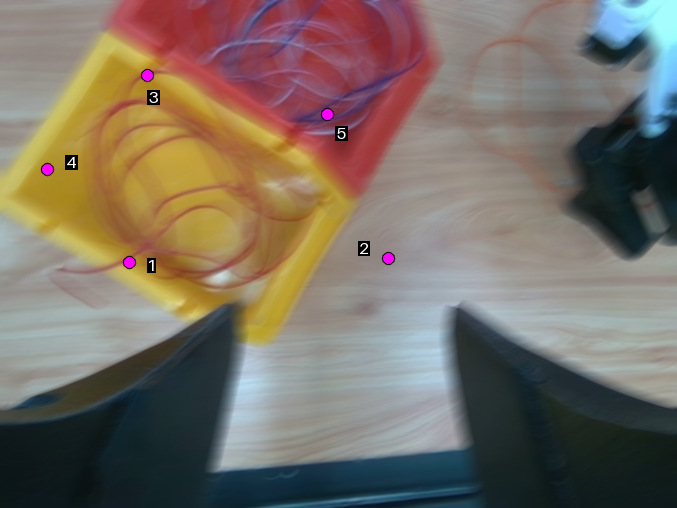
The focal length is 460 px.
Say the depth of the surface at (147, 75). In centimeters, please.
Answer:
Approximately 27.2cm.
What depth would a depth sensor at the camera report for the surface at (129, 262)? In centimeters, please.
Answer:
Approximately 26.3cm.
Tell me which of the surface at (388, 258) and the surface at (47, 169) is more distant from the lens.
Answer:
The surface at (388, 258).
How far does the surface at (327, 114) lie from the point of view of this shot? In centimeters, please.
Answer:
Approximately 34.7cm.
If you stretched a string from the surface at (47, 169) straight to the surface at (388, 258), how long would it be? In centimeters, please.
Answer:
Approximately 23.5cm.
